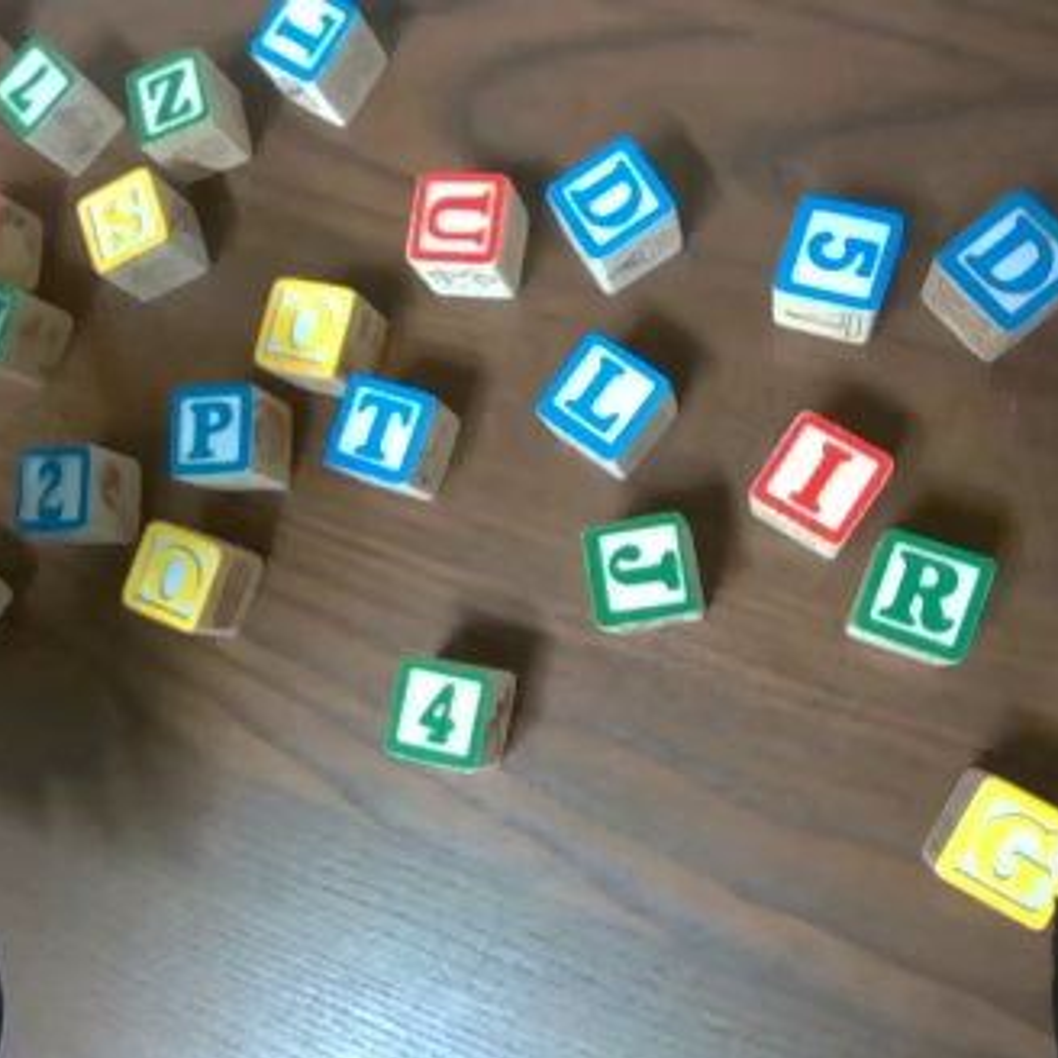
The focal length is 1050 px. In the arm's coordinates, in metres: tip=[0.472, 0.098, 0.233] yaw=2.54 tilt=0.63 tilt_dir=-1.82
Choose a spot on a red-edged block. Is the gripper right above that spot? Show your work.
Red-edged block: pixel (814, 488)
Where the gripper would land: (683, 806)
Gap right in the picture ≈ 0.040 m
Gap up in the picture ≈ 0.090 m
Picture right, in the arm's axes = (cos(yaw), sin(yaw)) = (cos(2.54), sin(2.54)) = (-0.824, 0.566)
Picture up, in the arm's axes = (-sin(yaw), cos(yaw)) = (-0.566, -0.824)
Move = gap right * picture right + gap up * picture up = 0.040 * (-0.824, 0.566) + 0.090 * (-0.566, -0.824) = (-0.084, -0.052) m
Goal = tip + move = (0.472, 0.098) + (-0.084, -0.052) = (0.388, 0.046) m
Distance to move = sqrt((-0.084)^2 + (-0.052)^2) = 0.099 m
Lined up (within 0.02 m)? 0.099 >= 0.02, so no
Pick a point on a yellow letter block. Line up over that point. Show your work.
Yellow letter block: pixel (191, 582)
Where the gripper would land: (683, 806)
Gap right in the picture ≈ -0.155 m
Gap up in the picture ≈ 0.070 m
Picture right, in the arm's axes = (cos(yaw), sin(yaw)) = (cos(2.54), sin(2.54)) = (-0.824, 0.566)
Picture up, in the arm's axes = (-sin(yaw), cos(yaw)) = (-0.566, -0.824)
Move = gap right * picture right + gap up * picture up = -0.155 * (-0.824, 0.566) + 0.070 * (-0.566, -0.824) = (0.088, -0.145) m
Goal = tip + move = (0.472, 0.098) + (0.088, -0.145) = (0.560, -0.047) m
Distance to move = sqrt(0.088^2 + (-0.145)^2) = 0.170 m
Already lined up (within 0.02 m)? 0.170 >= 0.02, so no
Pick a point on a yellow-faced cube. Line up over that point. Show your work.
Yellow-faced cube: pixel (1001, 843)
Where the gripper would land: (683, 806)
Gap right in the picture ≈ 0.084 m
Gap up in the picture ≈ -0.007 m
Picture right, in the arm's axes = (cos(yaw), sin(yaw)) = (cos(2.54), sin(2.54)) = (-0.824, 0.566)
Picture up, in the arm's axes = (-sin(yaw), cos(yaw)) = (-0.566, -0.824)
Move = gap right * picture right + gap up * picture up = 0.084 * (-0.824, 0.566) + (-0.007) * (-0.566, -0.824) = (-0.065, 0.053) m
Goal = tip + move = (0.472, 0.098) + (-0.065, 0.053) = (0.407, 0.151) m
Distance to move = sqrt((-0.065)^2 + 0.053^2) = 0.084 m
Already lined up (within 0.02 m)? 0.084 >= 0.02, so no
